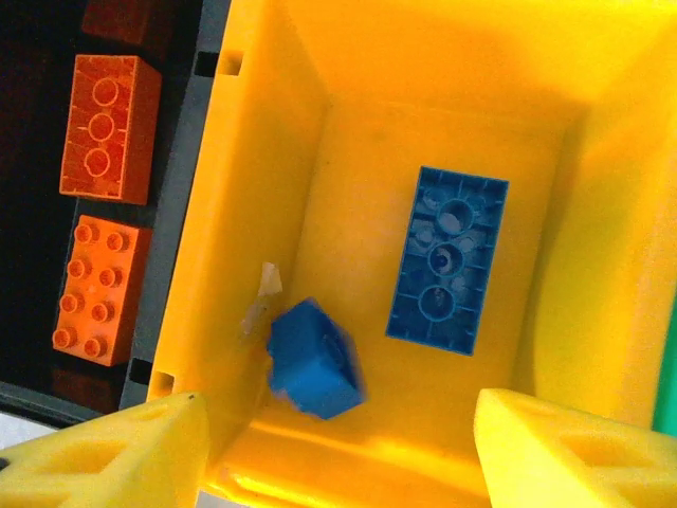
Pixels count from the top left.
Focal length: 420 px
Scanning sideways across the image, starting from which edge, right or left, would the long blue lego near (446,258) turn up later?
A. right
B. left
B.
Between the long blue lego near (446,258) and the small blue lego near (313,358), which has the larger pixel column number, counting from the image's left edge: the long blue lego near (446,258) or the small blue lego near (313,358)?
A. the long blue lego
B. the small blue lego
A.
